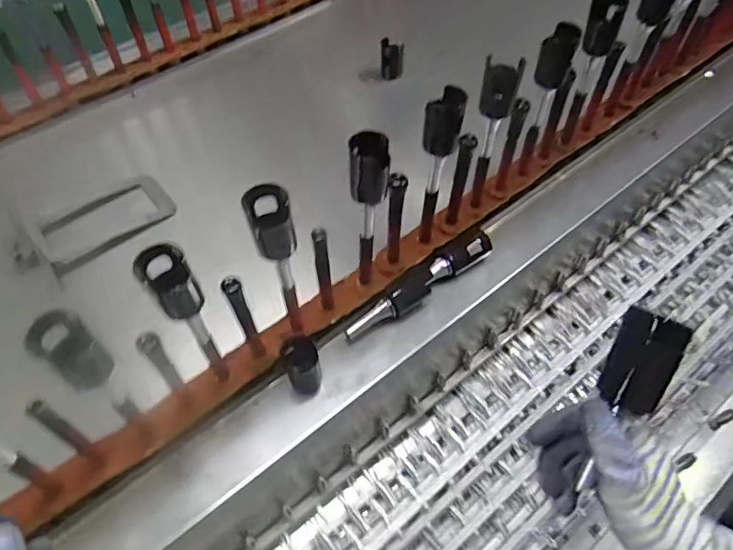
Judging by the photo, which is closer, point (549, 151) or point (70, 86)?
point (549, 151)

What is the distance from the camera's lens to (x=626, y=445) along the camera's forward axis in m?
0.358

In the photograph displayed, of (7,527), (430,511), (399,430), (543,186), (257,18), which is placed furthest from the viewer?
(257,18)

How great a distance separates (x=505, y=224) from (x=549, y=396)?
0.869 feet

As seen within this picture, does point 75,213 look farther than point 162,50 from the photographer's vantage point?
No

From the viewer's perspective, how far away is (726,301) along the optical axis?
2.948ft

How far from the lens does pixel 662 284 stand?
0.890 m

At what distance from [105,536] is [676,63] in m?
1.125

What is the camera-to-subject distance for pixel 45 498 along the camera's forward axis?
533mm

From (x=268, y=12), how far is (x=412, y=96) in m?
0.370

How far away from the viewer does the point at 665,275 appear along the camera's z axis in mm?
893

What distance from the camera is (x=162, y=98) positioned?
1026 mm

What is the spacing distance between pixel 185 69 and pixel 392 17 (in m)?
0.490

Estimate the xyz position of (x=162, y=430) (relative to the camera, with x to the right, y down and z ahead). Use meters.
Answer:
(-0.225, 0.172, 0.590)

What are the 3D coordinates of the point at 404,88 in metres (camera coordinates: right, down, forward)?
(0.087, -0.430, 1.254)

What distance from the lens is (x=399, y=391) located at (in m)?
0.785

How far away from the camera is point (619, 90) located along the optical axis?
85.1 centimetres

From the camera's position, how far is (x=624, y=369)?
1.190 feet

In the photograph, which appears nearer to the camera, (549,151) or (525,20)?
(549,151)

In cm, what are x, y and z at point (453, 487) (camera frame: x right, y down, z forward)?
(11.2, 27.5, 70.1)

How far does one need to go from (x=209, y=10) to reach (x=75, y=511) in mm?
857

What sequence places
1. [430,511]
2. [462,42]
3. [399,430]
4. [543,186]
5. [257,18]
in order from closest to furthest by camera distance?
[430,511]
[399,430]
[543,186]
[257,18]
[462,42]

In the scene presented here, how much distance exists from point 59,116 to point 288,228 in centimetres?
67.7
